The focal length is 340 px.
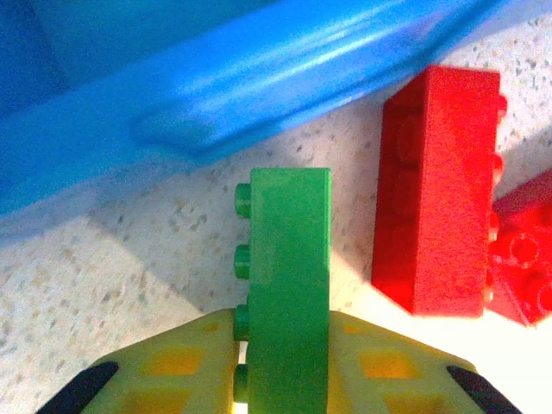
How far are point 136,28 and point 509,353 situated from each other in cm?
16.7

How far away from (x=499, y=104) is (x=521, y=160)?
0.043 metres

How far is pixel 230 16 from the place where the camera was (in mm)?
108

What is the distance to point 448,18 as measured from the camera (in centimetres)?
6.7

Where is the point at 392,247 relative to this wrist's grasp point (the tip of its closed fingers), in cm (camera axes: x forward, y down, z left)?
(0.5, -2.2, -3.3)

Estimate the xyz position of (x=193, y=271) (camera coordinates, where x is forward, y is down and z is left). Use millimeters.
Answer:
(112, 22, 27)

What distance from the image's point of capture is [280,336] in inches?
3.22

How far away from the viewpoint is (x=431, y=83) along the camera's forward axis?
0.271ft

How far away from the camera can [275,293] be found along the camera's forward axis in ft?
0.270

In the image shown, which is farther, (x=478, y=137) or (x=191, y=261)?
(x=191, y=261)

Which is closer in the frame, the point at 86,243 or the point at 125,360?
the point at 125,360

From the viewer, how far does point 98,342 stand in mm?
110

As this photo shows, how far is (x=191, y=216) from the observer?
4.39 inches

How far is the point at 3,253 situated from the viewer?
10.9cm

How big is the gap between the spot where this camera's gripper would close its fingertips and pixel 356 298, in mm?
34

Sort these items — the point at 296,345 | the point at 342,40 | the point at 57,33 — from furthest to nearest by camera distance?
the point at 57,33
the point at 296,345
the point at 342,40

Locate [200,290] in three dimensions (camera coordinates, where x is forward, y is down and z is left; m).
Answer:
(0.112, 0.028, 0.025)

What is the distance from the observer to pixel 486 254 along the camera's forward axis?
0.084 meters

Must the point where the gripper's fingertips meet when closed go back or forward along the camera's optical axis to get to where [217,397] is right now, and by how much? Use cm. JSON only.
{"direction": "back", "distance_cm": 3.3}

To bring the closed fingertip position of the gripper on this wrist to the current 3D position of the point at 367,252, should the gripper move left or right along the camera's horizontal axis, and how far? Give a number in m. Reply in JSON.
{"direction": "right", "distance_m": 0.030}

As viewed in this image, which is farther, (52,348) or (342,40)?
(52,348)

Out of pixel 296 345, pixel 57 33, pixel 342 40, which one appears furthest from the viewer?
pixel 57 33

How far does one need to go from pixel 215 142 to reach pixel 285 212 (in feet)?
0.079

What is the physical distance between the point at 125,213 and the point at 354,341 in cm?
8.1

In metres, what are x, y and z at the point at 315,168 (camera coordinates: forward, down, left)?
(0.082, -0.009, -0.010)

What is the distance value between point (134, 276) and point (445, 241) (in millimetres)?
94

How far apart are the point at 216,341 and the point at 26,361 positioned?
0.082 m
